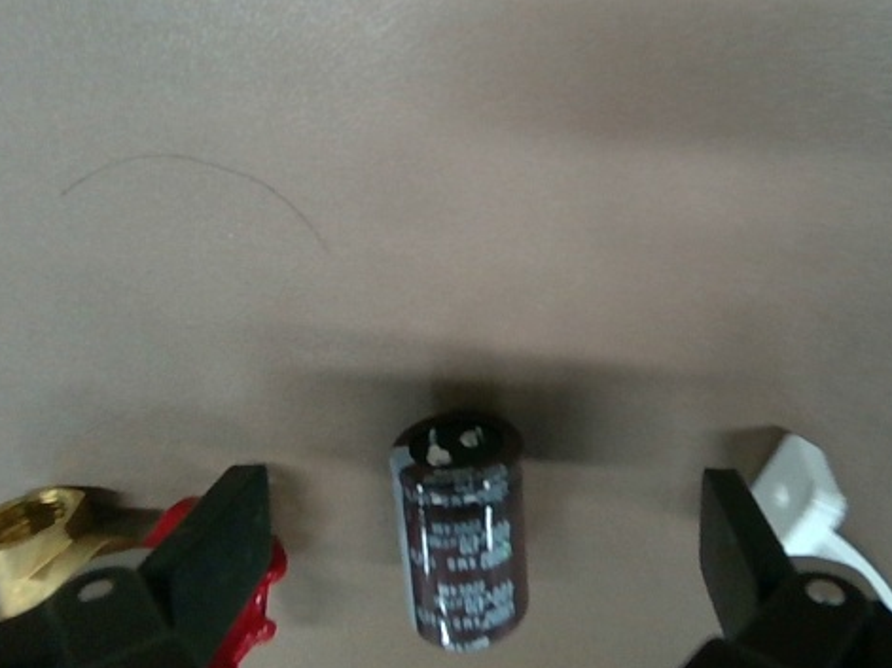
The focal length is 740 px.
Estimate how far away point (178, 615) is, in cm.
11.4
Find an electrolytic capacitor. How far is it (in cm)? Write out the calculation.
Location: (455, 464)
Edge pixels: (401, 534), (522, 529)
Apparent size = √((522 − 401)² + (534 − 529)²) = 121 px
Actual size ≈ 2.7 cm
Depth = focal length × actual size / apparent size = 740 × 2.7 / 121 = 16.5 cm
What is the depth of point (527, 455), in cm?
18.3
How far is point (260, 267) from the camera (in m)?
0.174
